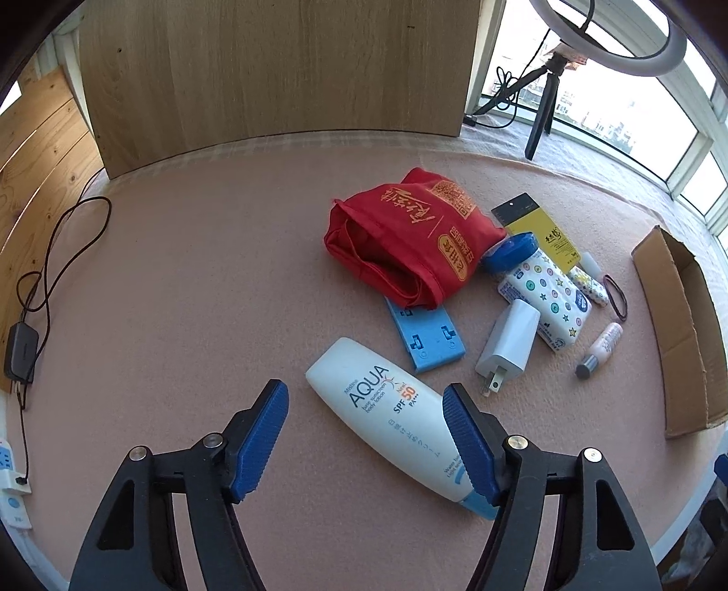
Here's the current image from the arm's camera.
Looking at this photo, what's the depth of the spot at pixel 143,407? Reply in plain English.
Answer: Its depth is about 149 mm.
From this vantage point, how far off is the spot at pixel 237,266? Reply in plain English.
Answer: 206 mm, roughly.
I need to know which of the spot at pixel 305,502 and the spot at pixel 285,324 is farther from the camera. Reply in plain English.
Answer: The spot at pixel 285,324 is the farther one.
